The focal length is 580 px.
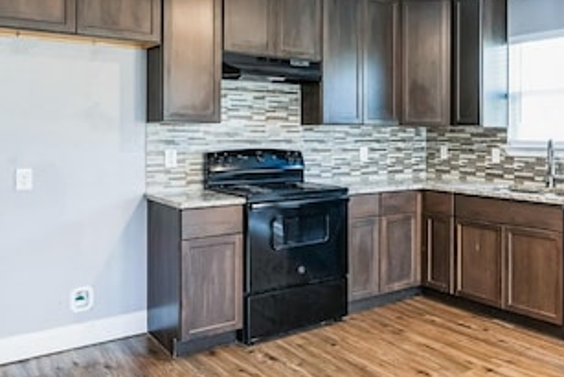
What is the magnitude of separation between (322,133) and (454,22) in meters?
1.39

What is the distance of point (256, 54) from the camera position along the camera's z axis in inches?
155

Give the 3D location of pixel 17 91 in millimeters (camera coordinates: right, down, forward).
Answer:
(-1458, -571, 3622)

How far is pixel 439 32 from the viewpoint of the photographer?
4.45m

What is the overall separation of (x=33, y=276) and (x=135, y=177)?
0.78 metres

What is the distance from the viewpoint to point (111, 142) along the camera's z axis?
3880mm

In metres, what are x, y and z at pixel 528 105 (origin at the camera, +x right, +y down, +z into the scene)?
(1.92, -0.64, 4.27)

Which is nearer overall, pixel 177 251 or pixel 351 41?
pixel 177 251

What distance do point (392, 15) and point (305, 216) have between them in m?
1.87

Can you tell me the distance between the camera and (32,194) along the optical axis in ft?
12.2

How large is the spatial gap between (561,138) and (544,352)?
157 centimetres

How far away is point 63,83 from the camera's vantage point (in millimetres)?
3721

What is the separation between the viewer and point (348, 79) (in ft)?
14.4

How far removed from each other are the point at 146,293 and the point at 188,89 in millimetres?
1353

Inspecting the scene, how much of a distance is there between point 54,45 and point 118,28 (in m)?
0.44

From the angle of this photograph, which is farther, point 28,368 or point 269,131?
point 269,131

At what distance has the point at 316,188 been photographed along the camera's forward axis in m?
3.95

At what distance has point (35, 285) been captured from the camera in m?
3.77

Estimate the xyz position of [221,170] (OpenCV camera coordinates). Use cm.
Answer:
(-39, -14, 415)

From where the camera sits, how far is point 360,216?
419 cm

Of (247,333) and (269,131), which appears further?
(269,131)
